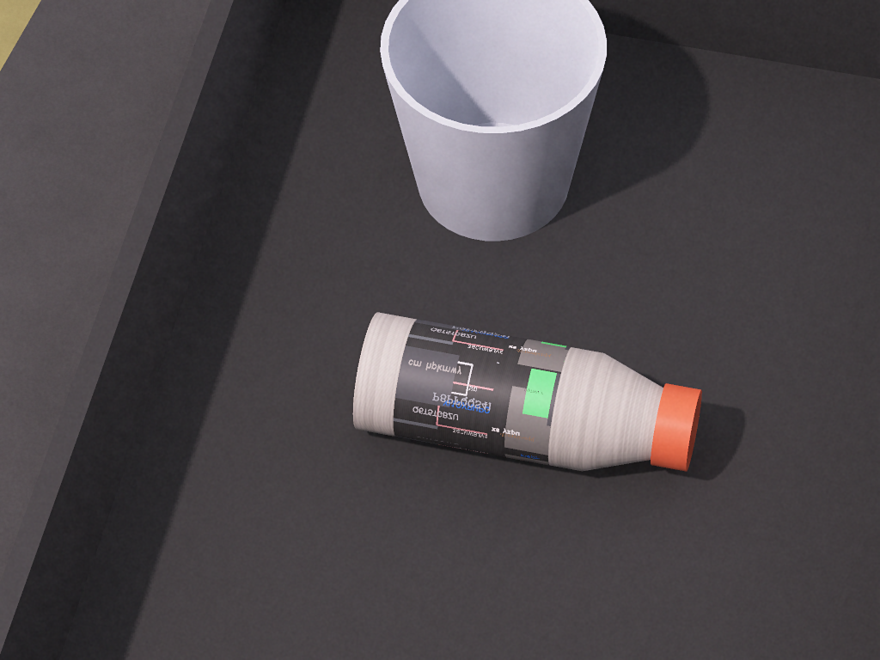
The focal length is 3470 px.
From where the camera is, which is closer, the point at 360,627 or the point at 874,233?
the point at 360,627

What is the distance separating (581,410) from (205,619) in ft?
0.50

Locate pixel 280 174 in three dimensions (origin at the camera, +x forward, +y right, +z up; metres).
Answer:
(1.355, -0.062, 0.061)

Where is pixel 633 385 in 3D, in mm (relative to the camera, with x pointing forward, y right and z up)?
(1246, 70, -20)

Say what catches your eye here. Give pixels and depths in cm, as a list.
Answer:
- cup (493, 88): 135.1 cm

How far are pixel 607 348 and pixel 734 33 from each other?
15.5cm

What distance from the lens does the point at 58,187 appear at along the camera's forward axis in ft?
4.45

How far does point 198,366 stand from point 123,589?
101 millimetres

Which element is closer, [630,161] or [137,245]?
[137,245]

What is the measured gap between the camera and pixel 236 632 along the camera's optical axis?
1232mm

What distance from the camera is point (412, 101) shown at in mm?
1271

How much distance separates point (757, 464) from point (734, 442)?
0.01 meters

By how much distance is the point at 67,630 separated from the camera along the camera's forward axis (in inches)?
48.44

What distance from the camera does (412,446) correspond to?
1.28 metres

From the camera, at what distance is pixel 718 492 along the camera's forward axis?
1264mm

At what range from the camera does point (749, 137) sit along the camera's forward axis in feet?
4.47

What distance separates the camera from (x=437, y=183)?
1308 mm
